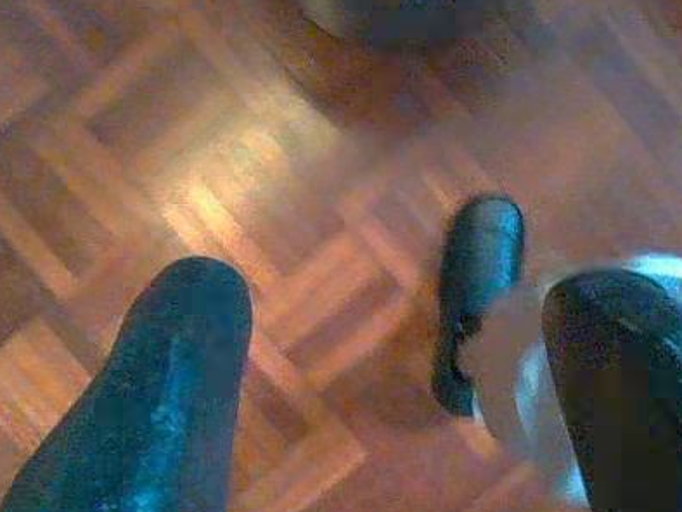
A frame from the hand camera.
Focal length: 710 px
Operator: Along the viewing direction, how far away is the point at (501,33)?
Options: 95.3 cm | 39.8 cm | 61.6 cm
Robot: 61.6 cm
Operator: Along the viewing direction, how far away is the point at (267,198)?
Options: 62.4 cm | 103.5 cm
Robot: 62.4 cm
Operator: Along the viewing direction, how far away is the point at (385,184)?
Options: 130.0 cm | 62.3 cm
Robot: 62.3 cm
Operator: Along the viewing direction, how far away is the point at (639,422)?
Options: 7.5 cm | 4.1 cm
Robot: 7.5 cm
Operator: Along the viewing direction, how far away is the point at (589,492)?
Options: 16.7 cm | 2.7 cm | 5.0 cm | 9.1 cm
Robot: 9.1 cm
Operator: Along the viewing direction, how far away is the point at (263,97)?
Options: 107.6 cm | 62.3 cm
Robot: 62.3 cm
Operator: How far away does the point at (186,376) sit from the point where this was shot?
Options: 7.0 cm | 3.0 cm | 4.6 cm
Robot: 7.0 cm
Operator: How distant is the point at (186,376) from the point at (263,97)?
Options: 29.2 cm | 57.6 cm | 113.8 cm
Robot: 57.6 cm
